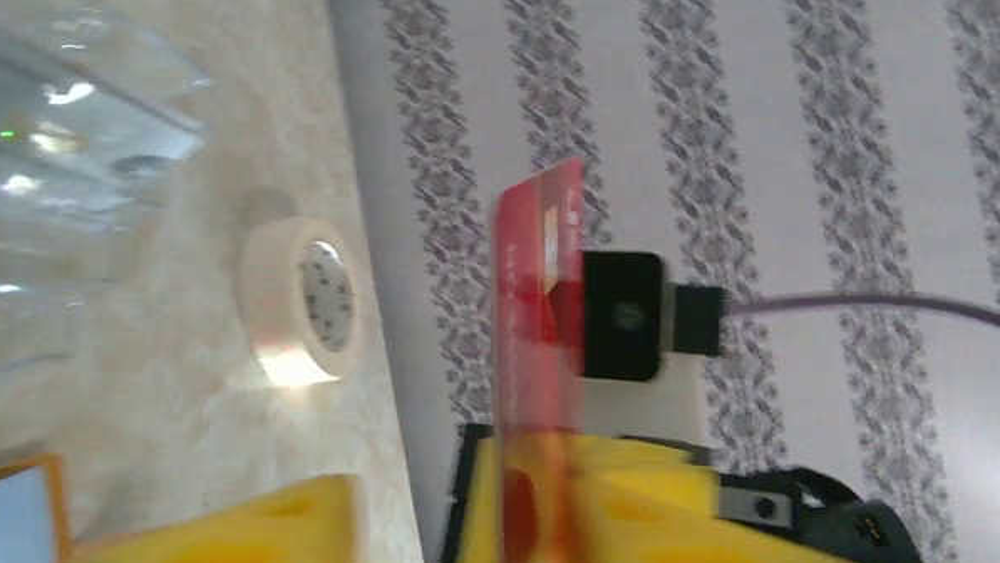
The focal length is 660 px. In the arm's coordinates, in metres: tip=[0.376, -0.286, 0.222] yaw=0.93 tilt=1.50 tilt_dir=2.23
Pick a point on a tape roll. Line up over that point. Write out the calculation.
Tape roll: at (298, 294)
Going straight down, the gripper lands at: (458, 510)
Offset right in the picture ≈ 0.171 m (as if seen from straight overhead; perspective puts the point's pixel left of the landing spot)
Offset up in the picture ≈ 0.255 m
Picture right, in the arm's axes = (cos(yaw), sin(yaw)) = (cos(0.93), sin(0.93)) = (0.598, 0.802)
Picture up, in the arm's axes = (-sin(yaw), cos(yaw)) = (-0.802, 0.598)
Move = offset right * picture right + offset up * picture up = 0.171 * (0.598, 0.802) + 0.255 * (-0.802, 0.598) = (-0.102, 0.290) m
Target = tip + move = (0.376, -0.286) + (-0.102, 0.290) = (0.274, 0.004) m
Length of the move = sqrt((-0.102)^2 + 0.290^2) = 0.307 m
Lined up before moving (within 0.02 m)? 0.307 >= 0.02, so no
